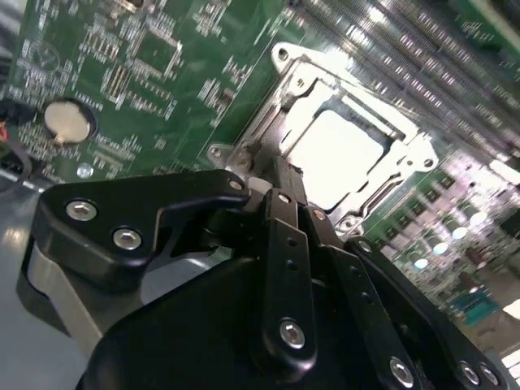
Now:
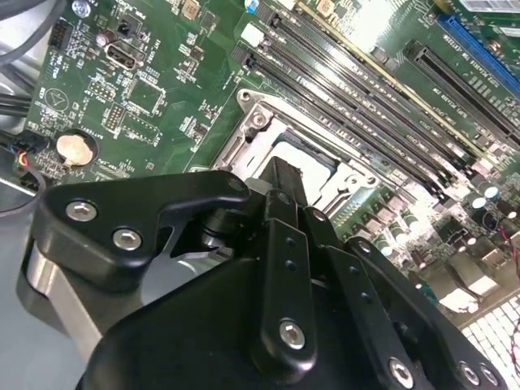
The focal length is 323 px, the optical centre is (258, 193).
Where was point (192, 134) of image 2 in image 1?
[214, 103]
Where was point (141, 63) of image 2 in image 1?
[152, 8]
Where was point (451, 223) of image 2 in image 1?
[517, 215]
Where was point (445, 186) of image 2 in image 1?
out of view
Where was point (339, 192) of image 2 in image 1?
[389, 176]
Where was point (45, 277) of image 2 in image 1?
on the gripper
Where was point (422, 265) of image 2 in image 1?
[482, 264]
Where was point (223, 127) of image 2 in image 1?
[252, 94]
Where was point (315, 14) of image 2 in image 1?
out of view
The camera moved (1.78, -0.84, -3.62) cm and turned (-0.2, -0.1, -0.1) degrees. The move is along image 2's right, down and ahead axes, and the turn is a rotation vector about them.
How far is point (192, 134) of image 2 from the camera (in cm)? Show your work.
Match in image 1: (214, 103)
Lens distortion: small
Corrected for the turn = (214, 103) rotated by (0.2, 0.1, 0.1) degrees = (215, 102)
Parallax in y = 102 - 134 = -32 px
Pixels from centre = 102 - 193 = -91 px
Depth = (focal length * move down - pixels from centre * move ahead) / parallax = (323 * (-0.84) - (-91) * (-3.62)) / (-32) = (-271.32 - 329.42) / (-32) = -600.74 / (-32) = 18.8 cm
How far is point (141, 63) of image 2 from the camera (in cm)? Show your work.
Match in image 1: (152, 8)
Lens distortion: small
Corrected for the turn = (152, 8) rotated by (0.2, 0.1, 0.1) degrees = (153, 6)
Parallax in y = 6 - 63 = -57 px
Pixels from centre = 6 - 193 = -187 px
Depth = (focal length * move down - pixels from centre * move ahead) / parallax = (323 * (-0.84) - (-187) * (-3.62)) / (-57) = (-271.32 - 676.94) / (-57) = -948.26 / (-57) = 16.6 cm
